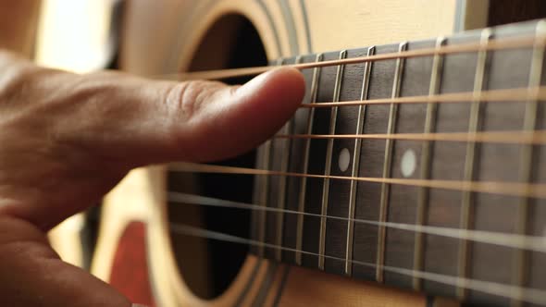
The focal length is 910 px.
The 3D distance between the metal fret wire at (472, 157) and the guitar sound hole at (198, 251) comes to 14 cm.
The longest measurement of the guitar sound hole is around 10 cm.
The longest visible dimension of the metal fret wire at (472, 157) is 5 cm.
